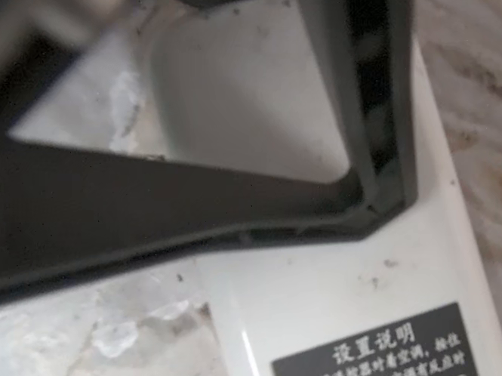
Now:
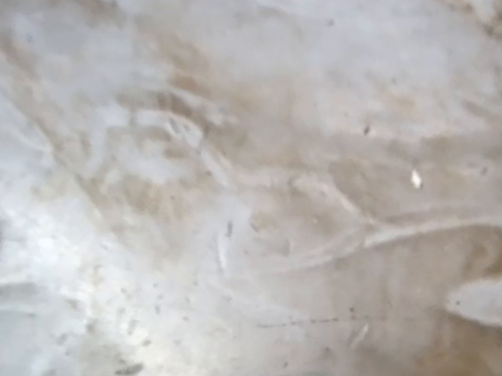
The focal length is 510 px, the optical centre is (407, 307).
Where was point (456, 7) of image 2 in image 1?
out of view
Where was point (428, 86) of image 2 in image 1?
out of view
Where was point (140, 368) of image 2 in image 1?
out of view
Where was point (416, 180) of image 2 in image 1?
out of view
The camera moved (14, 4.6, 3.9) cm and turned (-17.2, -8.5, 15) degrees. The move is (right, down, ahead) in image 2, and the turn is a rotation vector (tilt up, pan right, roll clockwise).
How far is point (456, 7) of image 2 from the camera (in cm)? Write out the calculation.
In image 1: out of view, so can't triangulate
Depth by eye ~ 8.1 cm
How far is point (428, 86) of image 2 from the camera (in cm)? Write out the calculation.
In image 1: out of view, so can't triangulate
Depth by eye ~ 8.3 cm
